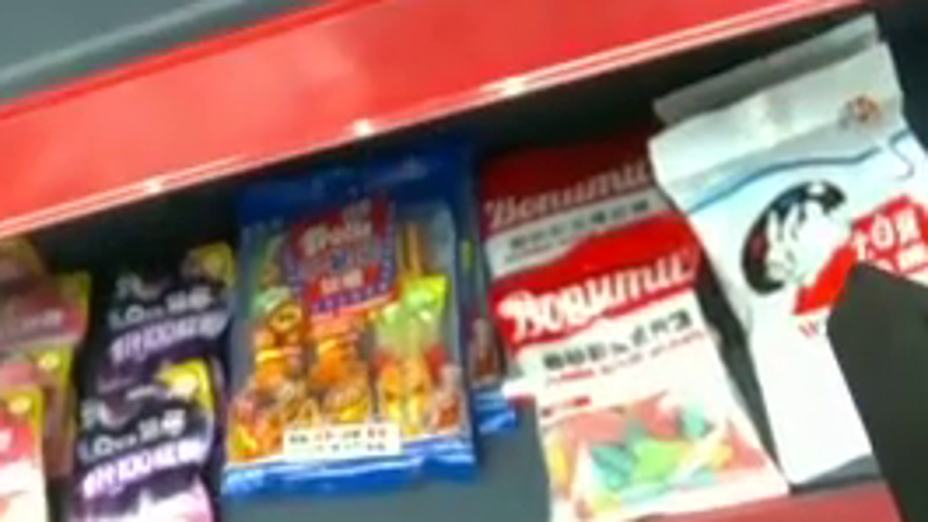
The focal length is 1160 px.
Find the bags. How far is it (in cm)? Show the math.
Pixel: (348, 366)
Edge pixels: (237, 321), (461, 318)
Size in the image = √((461 - 237)² + (321 - 318)²) = 224 px
True size ≈ 15.1 cm
Distance = focal length · true size / size in the image = 1160 · 15.1 / 224 = 78.2 cm
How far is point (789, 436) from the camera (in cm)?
61.6
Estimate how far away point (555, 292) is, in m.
0.68
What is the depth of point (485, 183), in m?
0.78
